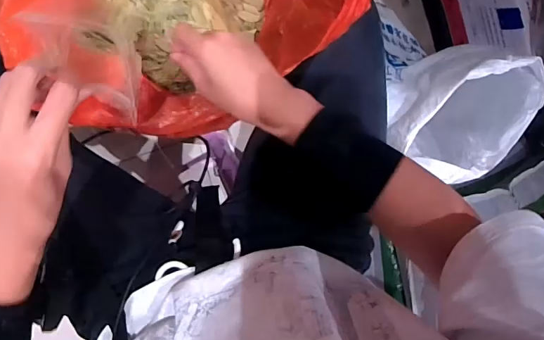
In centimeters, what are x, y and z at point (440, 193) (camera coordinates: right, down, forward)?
(16.1, 2.1, 38.6)

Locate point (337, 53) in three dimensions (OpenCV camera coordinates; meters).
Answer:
(0.087, -0.142, 0.525)

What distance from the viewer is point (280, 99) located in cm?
41.6

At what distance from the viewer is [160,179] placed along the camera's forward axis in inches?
39.74

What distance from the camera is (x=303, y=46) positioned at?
0.535 metres

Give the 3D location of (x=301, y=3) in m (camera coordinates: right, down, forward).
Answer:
(0.050, -0.219, 0.554)

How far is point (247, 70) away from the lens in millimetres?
428

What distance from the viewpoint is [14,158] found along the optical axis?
22.8 centimetres

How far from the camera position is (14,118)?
231 mm

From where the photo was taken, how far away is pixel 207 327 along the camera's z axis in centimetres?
39.6

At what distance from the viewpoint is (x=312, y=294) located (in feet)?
1.111

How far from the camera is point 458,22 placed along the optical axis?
0.998m
